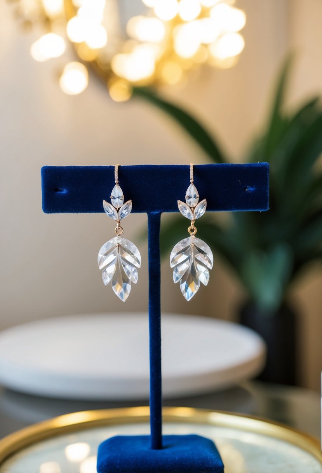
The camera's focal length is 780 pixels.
pixel (57, 207) to the stand post @ (155, 331) straight line (millimetres): 62
pixel (102, 377) depth estimate (millimetres): 401
direct distance the velvet display bar @ (155, 187)–the crystal leaf earring @ (192, 247) (millimetres): 27
the crystal leaf earring @ (192, 247) depth estimate (millimetres): 293
distance camera to the stand post @ (155, 331) (millimetres): 305
camera-to-velvet display bar @ (155, 187) distance (millimetres): 295
viewer distance to pixel (254, 172) (millimetres): 297
camera range to pixel (54, 196) (millimetres): 294
